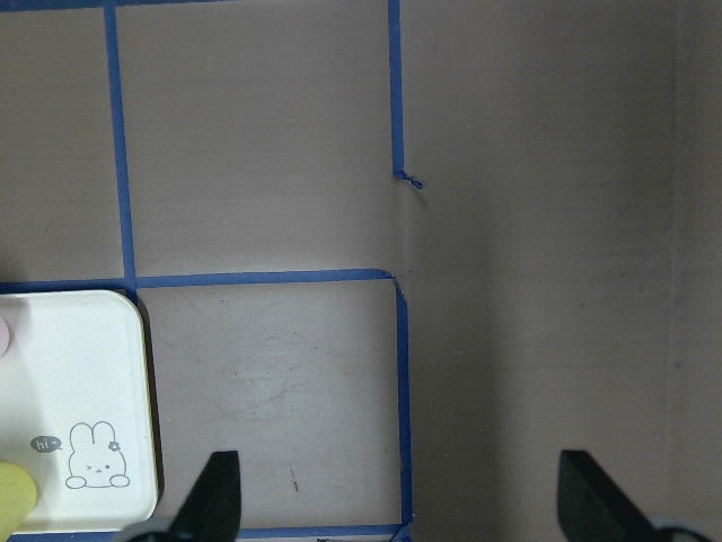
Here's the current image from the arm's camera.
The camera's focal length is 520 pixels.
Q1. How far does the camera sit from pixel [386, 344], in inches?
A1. That's 18.5 inches.

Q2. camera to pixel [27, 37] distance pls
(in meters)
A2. Depth: 0.442 meters.

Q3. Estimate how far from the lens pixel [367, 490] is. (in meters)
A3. It's about 0.483 meters away.

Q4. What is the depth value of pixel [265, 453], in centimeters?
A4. Somewhere near 48.0 centimeters.

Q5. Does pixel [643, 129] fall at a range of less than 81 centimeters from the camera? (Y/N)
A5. Y

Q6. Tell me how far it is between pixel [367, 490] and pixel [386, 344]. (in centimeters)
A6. It comes to 13.8 centimeters.

